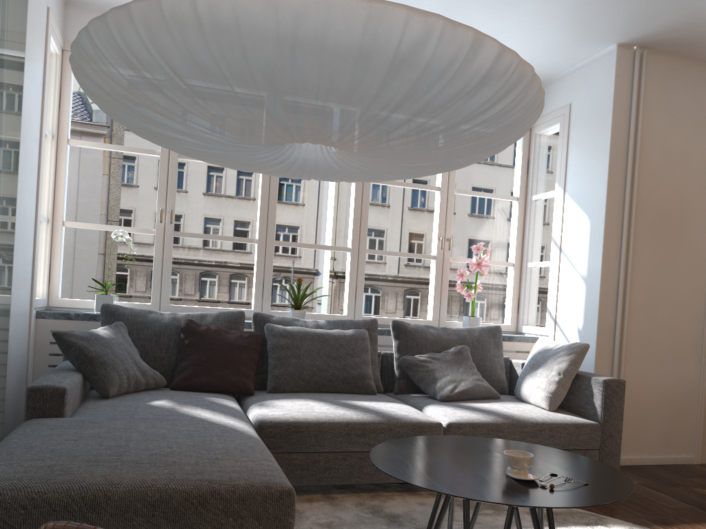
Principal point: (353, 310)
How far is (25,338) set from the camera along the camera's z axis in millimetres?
3388

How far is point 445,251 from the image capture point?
4725 millimetres

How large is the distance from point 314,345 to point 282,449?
90 cm

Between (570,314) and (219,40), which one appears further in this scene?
(570,314)

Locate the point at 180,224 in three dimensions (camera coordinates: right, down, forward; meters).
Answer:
(-16.48, -8.16, 58.19)

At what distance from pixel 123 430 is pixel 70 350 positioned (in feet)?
2.90

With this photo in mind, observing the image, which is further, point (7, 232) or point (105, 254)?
point (105, 254)

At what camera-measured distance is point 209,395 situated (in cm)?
326

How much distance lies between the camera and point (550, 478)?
1.90m

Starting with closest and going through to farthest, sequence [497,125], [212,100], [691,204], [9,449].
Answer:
[212,100], [497,125], [9,449], [691,204]

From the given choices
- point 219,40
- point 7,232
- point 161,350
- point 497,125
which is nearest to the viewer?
point 219,40

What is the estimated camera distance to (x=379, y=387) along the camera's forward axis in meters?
3.82

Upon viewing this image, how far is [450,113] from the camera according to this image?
1.61m

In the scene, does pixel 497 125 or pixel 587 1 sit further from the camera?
pixel 587 1

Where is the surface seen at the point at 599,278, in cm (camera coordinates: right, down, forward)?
(163, -21, 404)

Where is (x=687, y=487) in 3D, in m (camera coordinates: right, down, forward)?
(2.01, 1.07, 3.67)

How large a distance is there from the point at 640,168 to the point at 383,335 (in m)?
2.06

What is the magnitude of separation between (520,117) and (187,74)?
93 centimetres

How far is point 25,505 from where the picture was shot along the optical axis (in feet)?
5.40

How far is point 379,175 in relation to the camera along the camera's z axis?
2.20m

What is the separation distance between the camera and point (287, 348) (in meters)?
3.56

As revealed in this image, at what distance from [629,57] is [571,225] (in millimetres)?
1148

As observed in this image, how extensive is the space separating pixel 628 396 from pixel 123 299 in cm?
5878
